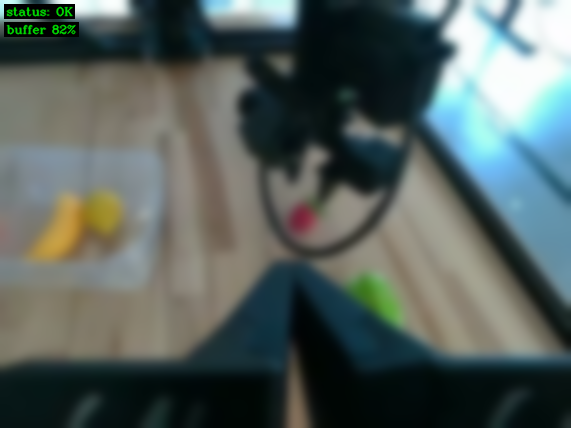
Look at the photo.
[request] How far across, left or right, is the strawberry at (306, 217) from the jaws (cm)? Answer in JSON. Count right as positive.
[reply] {"right_cm": 5.3}
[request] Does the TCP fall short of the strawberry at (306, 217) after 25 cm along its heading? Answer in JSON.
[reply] {"estimate": true}
